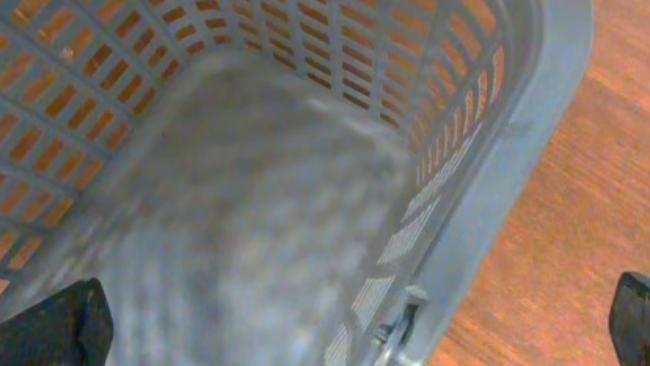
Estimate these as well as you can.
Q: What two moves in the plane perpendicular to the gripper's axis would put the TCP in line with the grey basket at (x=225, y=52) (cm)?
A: 12.8 cm to the left, then 7.4 cm down.
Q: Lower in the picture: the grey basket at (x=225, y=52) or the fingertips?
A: The fingertips.
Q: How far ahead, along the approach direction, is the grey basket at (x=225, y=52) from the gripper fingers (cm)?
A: Approx. 37.6 cm.
